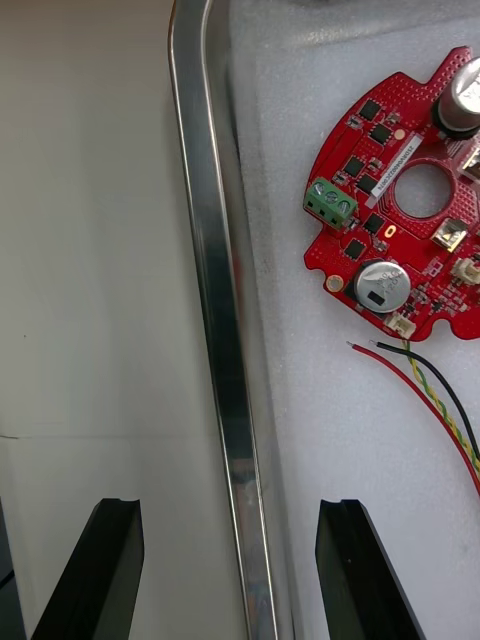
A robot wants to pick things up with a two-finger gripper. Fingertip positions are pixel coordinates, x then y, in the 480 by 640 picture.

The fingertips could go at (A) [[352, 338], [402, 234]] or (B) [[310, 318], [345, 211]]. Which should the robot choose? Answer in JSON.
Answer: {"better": "A", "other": "slips"}

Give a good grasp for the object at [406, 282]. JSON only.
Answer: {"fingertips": [[367, 343], [386, 232]]}

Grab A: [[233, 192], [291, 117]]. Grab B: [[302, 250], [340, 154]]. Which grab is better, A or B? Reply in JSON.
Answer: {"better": "B", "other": "misses"}

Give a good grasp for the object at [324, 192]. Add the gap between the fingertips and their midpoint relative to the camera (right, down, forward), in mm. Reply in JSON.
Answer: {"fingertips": [[299, 243], [359, 166]], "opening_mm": 32, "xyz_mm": [33, -39, 134]}

